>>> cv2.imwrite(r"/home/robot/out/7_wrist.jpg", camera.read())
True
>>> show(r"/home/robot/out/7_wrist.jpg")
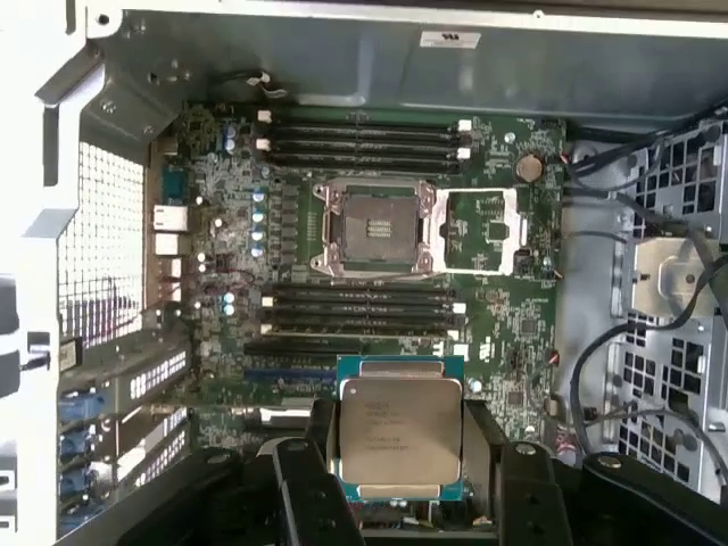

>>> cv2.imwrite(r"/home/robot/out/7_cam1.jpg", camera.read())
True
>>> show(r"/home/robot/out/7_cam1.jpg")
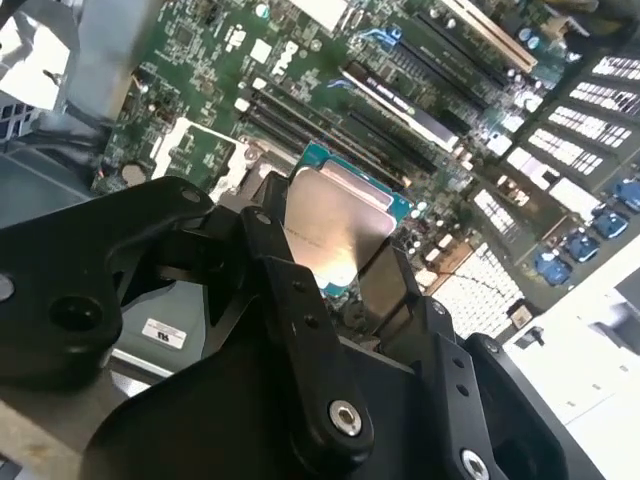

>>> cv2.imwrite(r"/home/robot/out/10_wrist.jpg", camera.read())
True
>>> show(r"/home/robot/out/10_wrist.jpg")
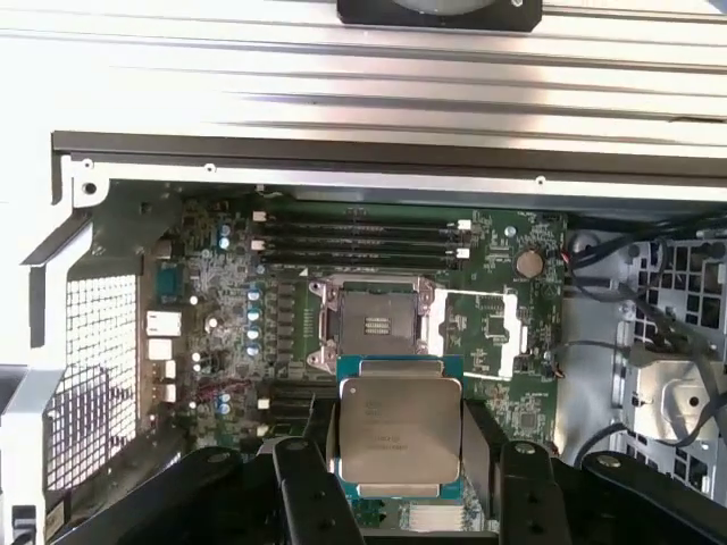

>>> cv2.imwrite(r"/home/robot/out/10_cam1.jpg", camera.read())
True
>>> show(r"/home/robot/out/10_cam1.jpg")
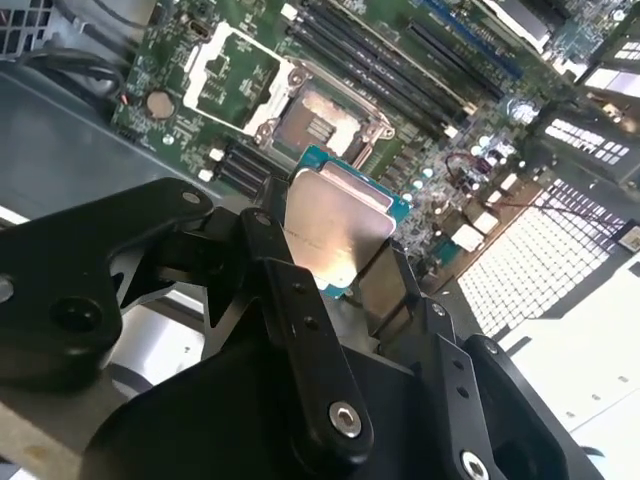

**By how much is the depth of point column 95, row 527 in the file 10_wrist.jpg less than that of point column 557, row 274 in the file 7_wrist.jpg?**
26.0 centimetres

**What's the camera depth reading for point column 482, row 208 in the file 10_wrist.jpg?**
around 33.8 centimetres

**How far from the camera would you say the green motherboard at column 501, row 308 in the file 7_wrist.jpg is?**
around 35.5 centimetres

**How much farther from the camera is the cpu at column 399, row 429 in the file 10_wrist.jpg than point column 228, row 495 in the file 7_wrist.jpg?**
5.9 centimetres

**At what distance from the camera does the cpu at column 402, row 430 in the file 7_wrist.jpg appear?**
around 15.7 centimetres

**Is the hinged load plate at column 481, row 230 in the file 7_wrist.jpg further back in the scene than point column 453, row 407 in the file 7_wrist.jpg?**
yes

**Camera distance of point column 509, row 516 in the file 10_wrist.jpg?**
around 8.2 centimetres

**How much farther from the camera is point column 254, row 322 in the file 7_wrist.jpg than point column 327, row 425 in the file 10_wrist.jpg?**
21.4 centimetres

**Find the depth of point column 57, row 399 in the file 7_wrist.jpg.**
around 19.9 centimetres

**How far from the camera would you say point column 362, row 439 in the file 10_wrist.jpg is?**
around 15.7 centimetres

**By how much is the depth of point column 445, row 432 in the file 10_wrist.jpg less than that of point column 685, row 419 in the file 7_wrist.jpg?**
13.3 centimetres

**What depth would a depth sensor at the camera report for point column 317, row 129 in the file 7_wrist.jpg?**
around 34.0 centimetres

